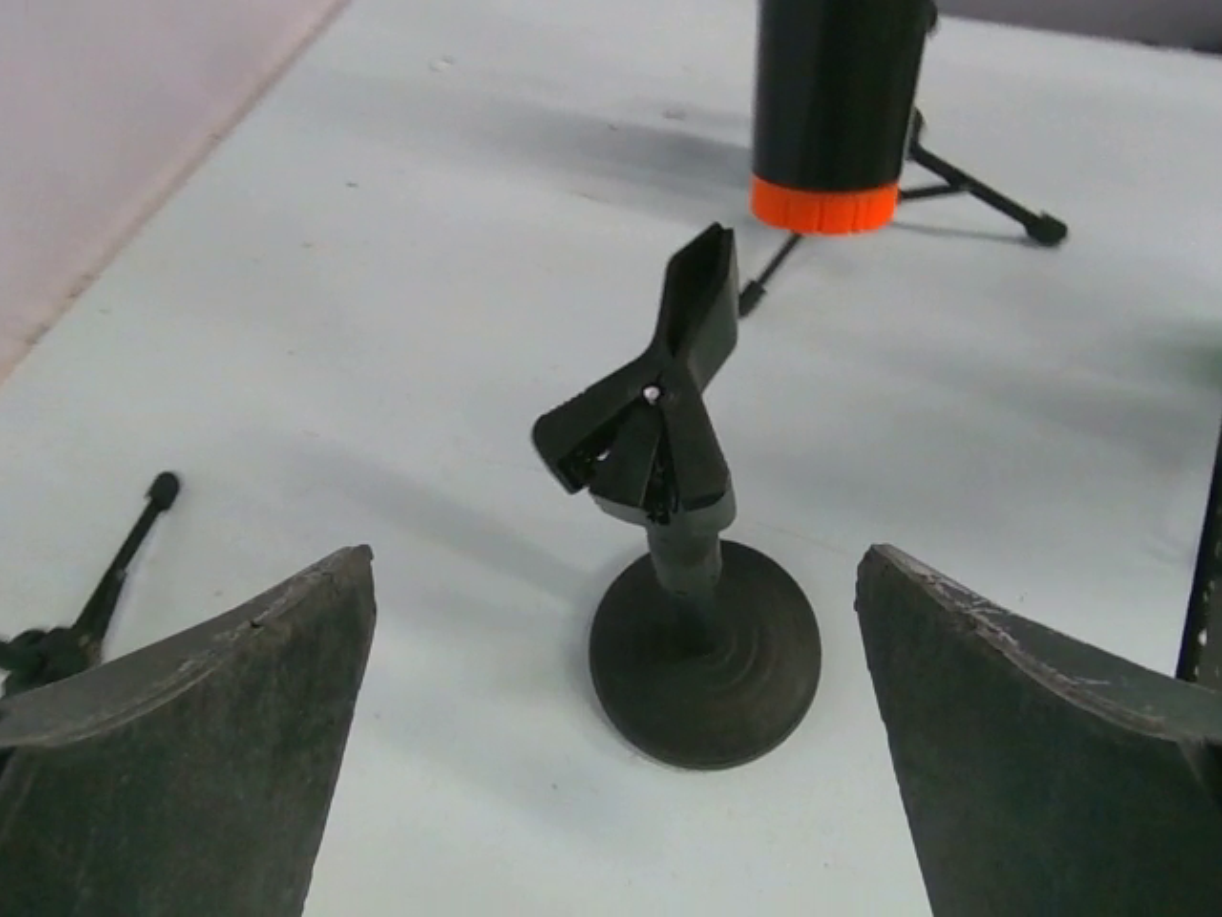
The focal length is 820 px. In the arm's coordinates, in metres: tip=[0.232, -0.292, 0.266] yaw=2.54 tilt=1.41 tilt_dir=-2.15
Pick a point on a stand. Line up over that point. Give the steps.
Stand: pixel (705, 635)
Going straight down, the gripper lands at: (706, 790)
Gap right in the picture ≈ 0.005 m
Gap up in the picture ≈ 0.058 m
Picture right, in the arm's axes = (cos(yaw), sin(yaw)) = (cos(2.54), sin(2.54)) = (-0.824, 0.566)
Picture up, in the arm's axes = (-sin(yaw), cos(yaw)) = (-0.566, -0.824)
Move = gap right * picture right + gap up * picture up = 0.005 * (-0.824, 0.566) + 0.058 * (-0.566, -0.824) = (-0.037, -0.045) m
New position = tip + move = (0.232, -0.292) + (-0.037, -0.045) = (0.195, -0.337) m
Length of the move = sqrt((-0.037)^2 + (-0.045)^2) = 0.058 m
Already lined up (within 0.02 m)? 0.058 >= 0.02, so no
